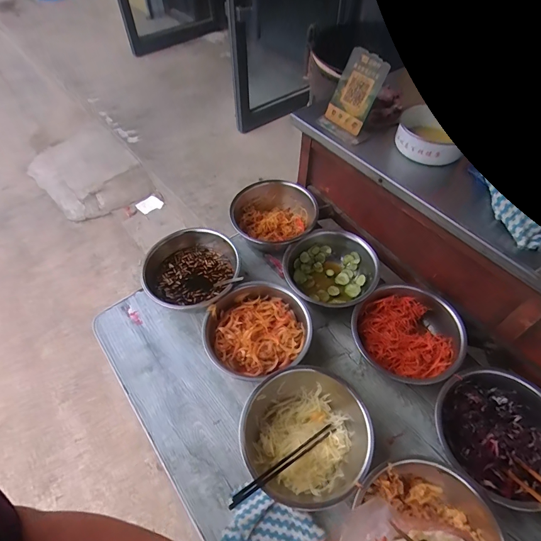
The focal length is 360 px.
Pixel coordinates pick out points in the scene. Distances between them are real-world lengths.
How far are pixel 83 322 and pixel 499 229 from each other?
1.564 metres

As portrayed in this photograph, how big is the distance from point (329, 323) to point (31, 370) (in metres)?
1.342

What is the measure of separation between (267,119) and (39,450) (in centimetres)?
190.1

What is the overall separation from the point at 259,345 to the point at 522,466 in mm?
482

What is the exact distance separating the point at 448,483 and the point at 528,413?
7.76 inches

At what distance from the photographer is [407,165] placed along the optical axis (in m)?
0.714

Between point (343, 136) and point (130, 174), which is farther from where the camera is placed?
point (130, 174)

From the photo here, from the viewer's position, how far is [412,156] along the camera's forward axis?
68.8cm

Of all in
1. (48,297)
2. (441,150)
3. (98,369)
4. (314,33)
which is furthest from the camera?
(48,297)

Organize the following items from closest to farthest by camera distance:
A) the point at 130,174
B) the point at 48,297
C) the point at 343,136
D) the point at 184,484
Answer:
1. the point at 184,484
2. the point at 343,136
3. the point at 48,297
4. the point at 130,174

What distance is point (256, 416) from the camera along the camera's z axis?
0.633m

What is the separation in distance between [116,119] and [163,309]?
1.593 metres

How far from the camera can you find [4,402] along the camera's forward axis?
1.398 m

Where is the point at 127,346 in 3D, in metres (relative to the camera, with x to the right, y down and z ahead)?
(-0.300, 0.159, 0.745)

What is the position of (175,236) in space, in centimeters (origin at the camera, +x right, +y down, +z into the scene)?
(-21.9, -7.7, 81.7)

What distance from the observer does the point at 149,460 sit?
1.276 m

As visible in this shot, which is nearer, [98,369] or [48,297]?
[98,369]

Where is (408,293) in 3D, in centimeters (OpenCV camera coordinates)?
(28.8, 4.8, 74.1)

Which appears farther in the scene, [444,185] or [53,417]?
[53,417]

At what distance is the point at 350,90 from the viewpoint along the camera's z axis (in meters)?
0.731

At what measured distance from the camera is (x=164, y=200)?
191.4 cm

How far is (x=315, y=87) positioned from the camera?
134.9 centimetres

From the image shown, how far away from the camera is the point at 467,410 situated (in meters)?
0.628
